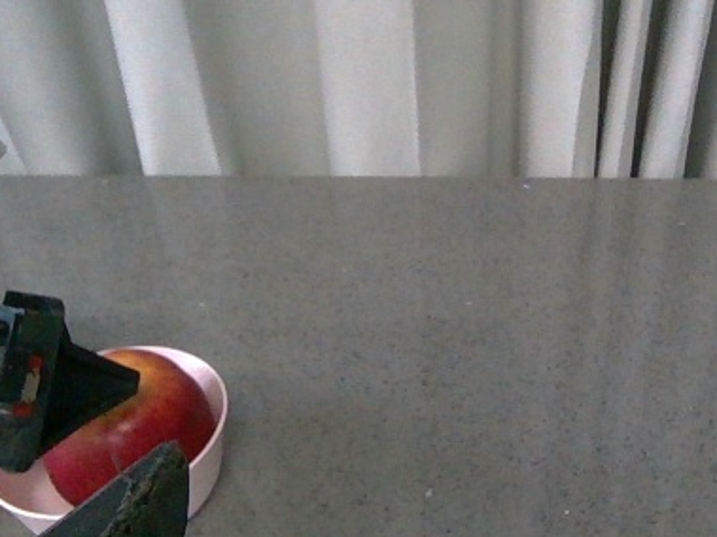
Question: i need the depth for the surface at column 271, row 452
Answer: 42.1 cm

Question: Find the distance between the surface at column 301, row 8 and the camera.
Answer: 66.0 cm

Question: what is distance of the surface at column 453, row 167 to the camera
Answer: 70.9 cm

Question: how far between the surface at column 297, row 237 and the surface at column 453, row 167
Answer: 17.3 cm

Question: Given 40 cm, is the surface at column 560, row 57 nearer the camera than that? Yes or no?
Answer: no

